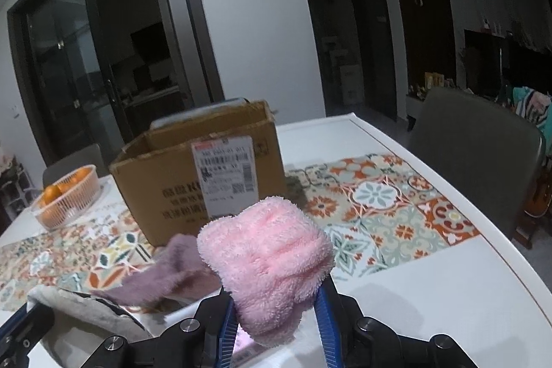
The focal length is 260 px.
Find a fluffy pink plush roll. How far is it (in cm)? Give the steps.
Position in the image: (269, 255)
Edges: (231, 292), (327, 236)
Size in the image = sqrt((327 - 231)^2 + (292 - 236)^2) = 111 px
Actual size ≈ 4.7 cm
Depth = focal length * actual size / size in the image = 260 * 4.7 / 111 = 11.0 cm
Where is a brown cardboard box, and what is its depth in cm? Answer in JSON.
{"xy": [154, 172], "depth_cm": 30.9}
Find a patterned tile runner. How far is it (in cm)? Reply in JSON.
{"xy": [382, 215], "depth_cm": 35.1}
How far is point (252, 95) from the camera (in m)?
1.439
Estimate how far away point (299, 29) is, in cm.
123.9
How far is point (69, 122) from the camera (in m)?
1.439
